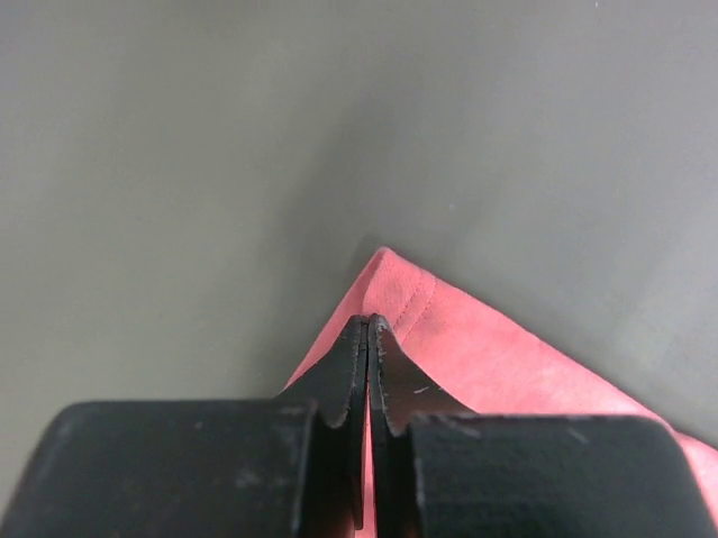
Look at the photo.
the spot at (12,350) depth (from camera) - 156 millimetres
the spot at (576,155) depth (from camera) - 165 millimetres
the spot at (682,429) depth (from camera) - 173 millimetres
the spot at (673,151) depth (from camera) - 167 millimetres
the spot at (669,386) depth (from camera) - 172 millimetres
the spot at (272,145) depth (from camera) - 158 millimetres
